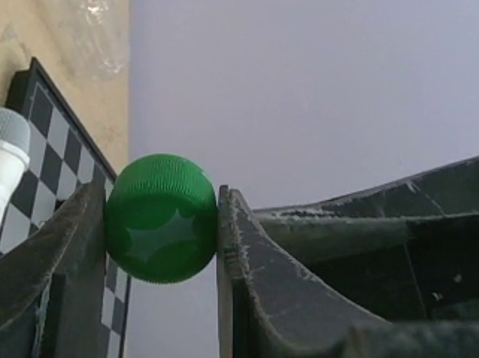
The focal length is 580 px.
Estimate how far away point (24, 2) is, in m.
0.509
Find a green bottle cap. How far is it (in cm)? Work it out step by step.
Position in the image: (161, 221)
Opposite edges: (161, 154), (161, 284)
Size in the image = 284 − 154 = 130 px
Physical size ≈ 3.1 cm
Distance from the camera = focal length × physical size ÷ size in the image = 580 × 3.1 ÷ 130 = 13.8 cm
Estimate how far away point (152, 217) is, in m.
0.132
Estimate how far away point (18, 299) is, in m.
0.080
